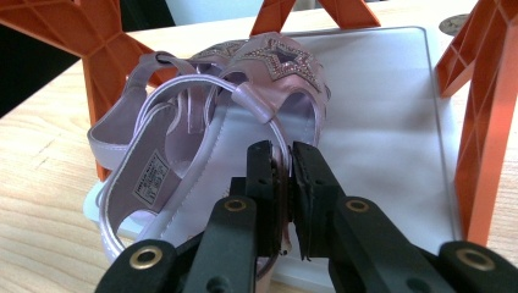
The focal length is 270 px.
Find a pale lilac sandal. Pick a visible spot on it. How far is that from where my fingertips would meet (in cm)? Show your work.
Where the fingertips would meet: at (279, 161), depth ≈ 11.2 cm
Pale lilac sandal: at (269, 94), depth ≈ 11.6 cm
Forward = object depth − fingertip depth = 11.6 − 11.2 = 0.4 cm
Right of the fingertips ≈ -0.4 cm
Down from the fingertips ≈ -2.9 cm
Total distance = √(forward² + right² + down²) = √(0.4² + (-0.4)² + (-2.9)²) = 3.0 cm
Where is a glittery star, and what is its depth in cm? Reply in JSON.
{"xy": [286, 60], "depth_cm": 13.9}
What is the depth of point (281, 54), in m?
0.141
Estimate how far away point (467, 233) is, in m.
0.115
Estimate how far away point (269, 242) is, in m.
0.079
